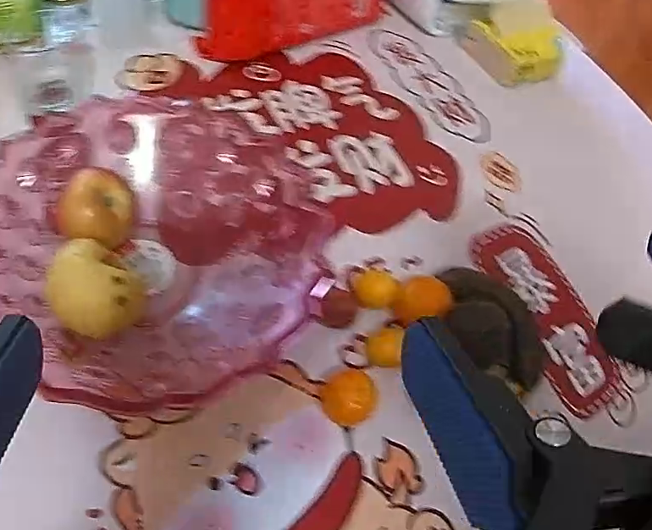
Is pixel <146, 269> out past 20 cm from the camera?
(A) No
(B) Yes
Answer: (B) Yes
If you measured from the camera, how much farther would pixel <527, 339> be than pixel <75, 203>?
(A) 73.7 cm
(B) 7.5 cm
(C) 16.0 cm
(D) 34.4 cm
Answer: (B) 7.5 cm
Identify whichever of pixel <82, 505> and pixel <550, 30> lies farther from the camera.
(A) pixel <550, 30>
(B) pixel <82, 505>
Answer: (A) pixel <550, 30>
